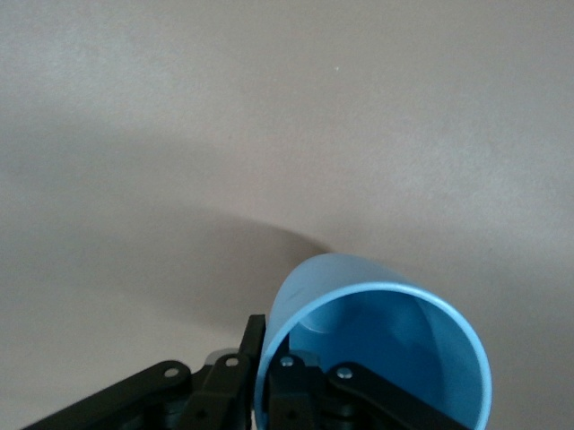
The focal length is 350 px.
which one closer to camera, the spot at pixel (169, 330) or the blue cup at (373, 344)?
Depth-wise, of the spot at pixel (169, 330) and the blue cup at (373, 344), the nearer is the blue cup at (373, 344).

